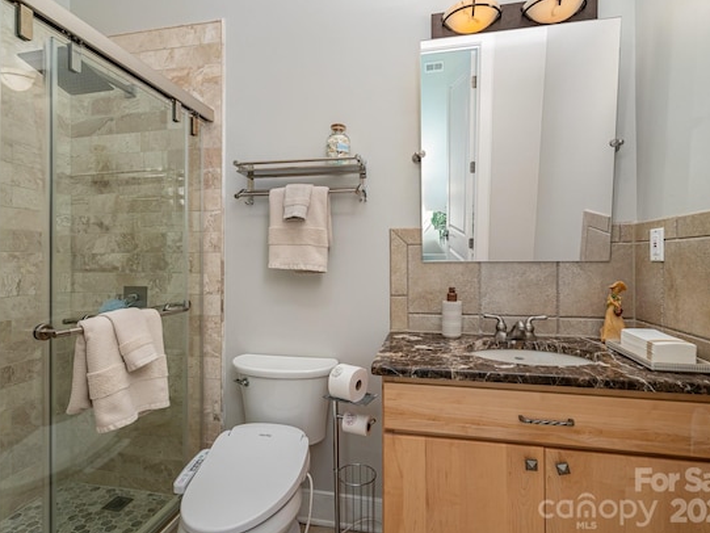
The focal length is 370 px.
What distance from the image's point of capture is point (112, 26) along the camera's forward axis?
1.84m

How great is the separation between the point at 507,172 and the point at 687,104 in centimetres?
54

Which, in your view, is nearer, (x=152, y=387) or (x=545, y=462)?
(x=545, y=462)

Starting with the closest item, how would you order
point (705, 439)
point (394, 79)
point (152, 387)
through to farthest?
point (705, 439) → point (152, 387) → point (394, 79)

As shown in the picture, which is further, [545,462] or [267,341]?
[267,341]

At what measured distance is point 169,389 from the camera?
5.10ft

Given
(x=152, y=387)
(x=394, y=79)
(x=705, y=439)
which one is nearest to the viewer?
(x=705, y=439)

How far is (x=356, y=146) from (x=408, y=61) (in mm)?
412

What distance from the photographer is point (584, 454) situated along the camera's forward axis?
3.27 ft

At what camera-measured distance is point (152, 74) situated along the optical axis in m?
1.39

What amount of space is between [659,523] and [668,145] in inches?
44.1

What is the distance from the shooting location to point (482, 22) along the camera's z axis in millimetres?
1458

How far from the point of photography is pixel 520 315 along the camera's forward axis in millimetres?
1497

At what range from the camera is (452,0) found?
1522mm

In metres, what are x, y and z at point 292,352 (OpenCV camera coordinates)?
(-0.29, 0.39, 1.67)

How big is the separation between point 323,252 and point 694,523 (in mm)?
1354

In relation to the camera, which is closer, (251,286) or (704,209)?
(704,209)

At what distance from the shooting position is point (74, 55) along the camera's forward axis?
112 cm

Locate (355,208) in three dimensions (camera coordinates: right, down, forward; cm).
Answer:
(0, -26, 161)

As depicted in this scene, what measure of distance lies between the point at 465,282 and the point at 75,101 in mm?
1531

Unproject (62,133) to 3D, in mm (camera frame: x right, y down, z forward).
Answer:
(-916, -417, 1140)

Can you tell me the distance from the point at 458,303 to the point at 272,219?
837 mm

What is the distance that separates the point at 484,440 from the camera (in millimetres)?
1051
